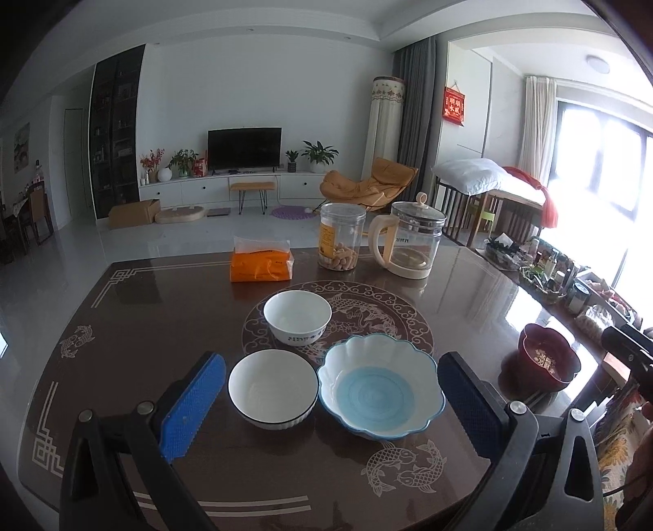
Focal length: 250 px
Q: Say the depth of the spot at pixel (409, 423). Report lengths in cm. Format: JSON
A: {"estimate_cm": 28.9}
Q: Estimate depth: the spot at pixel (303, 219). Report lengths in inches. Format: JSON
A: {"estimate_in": 98.6}
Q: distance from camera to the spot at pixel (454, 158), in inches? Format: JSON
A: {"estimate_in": 91.3}
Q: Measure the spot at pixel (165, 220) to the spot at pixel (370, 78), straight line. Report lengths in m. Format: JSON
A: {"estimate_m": 2.983}
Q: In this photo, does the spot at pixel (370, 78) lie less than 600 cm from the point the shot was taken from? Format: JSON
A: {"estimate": true}
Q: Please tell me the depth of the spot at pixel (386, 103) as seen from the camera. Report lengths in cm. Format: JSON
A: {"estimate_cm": 230.8}
